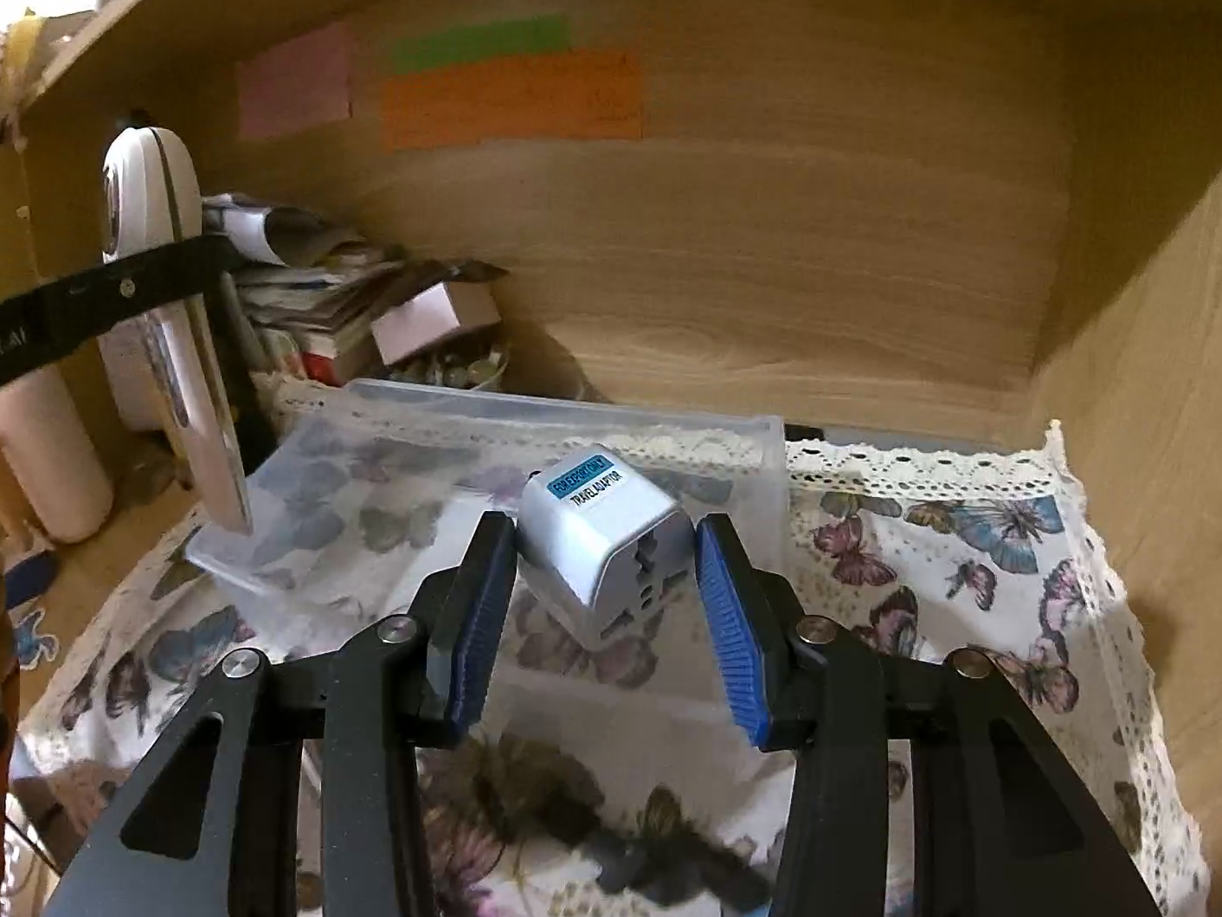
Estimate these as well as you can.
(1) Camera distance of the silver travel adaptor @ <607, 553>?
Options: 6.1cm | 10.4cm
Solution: 10.4cm
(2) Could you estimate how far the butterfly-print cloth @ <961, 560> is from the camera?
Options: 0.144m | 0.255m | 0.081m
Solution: 0.255m
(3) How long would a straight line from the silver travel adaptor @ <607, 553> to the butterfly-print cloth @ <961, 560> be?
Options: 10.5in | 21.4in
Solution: 10.5in
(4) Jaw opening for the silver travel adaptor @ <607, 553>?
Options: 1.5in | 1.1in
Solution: 1.5in
